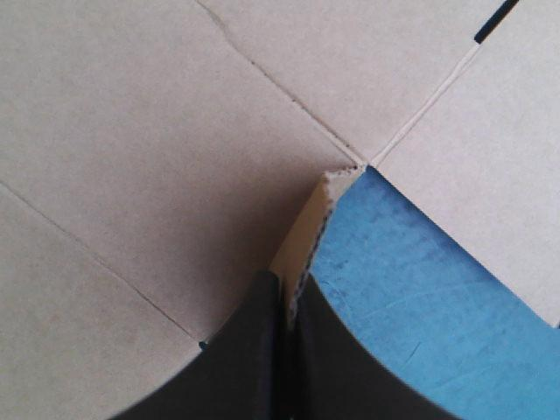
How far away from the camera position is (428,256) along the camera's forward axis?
0.199m

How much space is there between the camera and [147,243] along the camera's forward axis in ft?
0.611

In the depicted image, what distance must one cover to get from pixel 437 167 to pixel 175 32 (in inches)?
4.89

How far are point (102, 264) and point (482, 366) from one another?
0.184 m

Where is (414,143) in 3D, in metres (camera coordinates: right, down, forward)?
(0.059, -0.020, 0.189)

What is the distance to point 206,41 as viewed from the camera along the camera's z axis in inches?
6.81

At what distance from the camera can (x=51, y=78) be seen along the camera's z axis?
17.2 cm

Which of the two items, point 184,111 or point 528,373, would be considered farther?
point 528,373

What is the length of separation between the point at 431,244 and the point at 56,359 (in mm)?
176

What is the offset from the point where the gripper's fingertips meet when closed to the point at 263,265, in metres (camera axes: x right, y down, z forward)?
(-0.008, 0.001, 0.069)

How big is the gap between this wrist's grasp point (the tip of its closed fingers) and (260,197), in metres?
0.070

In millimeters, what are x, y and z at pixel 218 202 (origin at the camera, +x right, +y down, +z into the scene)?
(-26, 6, 185)

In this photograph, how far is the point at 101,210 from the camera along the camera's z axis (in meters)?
0.184

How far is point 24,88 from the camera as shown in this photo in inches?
6.80

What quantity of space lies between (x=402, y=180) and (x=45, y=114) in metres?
0.151

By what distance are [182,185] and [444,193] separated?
0.115 m

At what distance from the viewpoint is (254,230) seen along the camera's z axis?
0.188m

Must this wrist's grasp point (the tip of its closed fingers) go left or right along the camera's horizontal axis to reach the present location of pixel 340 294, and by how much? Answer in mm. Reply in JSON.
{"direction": "right", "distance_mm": 27}

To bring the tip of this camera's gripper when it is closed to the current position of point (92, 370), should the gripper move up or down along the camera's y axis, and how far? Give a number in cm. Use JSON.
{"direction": "down", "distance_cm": 4.9}

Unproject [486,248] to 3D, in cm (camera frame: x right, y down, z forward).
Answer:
(9.6, 2.7, 20.0)

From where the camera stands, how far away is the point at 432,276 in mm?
201

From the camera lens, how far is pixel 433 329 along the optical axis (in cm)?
20.6

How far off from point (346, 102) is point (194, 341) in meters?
0.126
